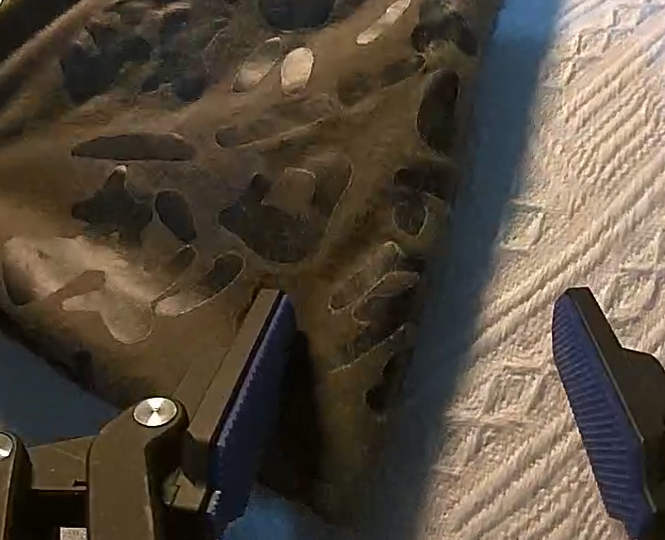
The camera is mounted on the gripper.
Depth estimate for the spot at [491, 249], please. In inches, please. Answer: 5.3
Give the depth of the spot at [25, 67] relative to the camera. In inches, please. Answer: 6.6
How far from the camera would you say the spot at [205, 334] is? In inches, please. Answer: 5.1
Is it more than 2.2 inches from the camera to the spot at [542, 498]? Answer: Yep
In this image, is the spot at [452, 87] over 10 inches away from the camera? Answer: Nope
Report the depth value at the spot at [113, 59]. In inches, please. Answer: 6.4
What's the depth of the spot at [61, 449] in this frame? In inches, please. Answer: 3.2
